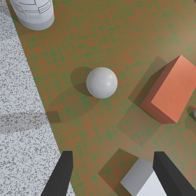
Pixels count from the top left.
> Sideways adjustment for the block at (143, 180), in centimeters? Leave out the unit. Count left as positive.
-4.3
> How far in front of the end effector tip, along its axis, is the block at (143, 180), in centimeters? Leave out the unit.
4.8
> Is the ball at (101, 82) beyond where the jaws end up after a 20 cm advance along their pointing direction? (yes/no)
no
